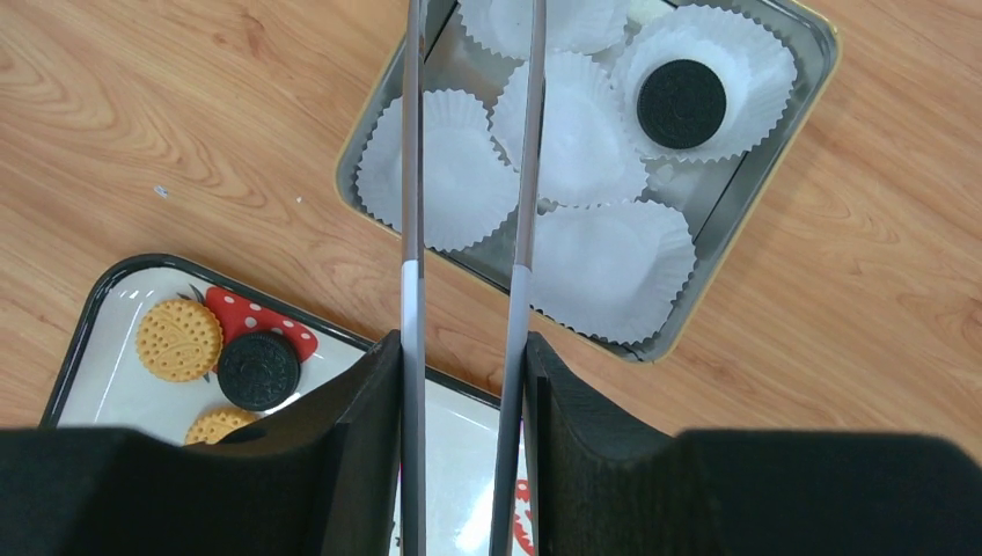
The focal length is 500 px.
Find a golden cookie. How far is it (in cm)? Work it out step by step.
Pixel: (178, 335)
Edges: (137, 340), (221, 340)
Apparent span = 221 - 137 = 84 px
Actual span ≈ 4.9 cm
Distance = focal length · actual span / apparent span = 500 · 4.9 / 84 = 29.2 cm
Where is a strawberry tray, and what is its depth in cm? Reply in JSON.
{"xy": [107, 394], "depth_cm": 29.5}
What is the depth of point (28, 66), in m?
0.289
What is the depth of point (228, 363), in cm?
28.1
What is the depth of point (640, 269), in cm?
27.8
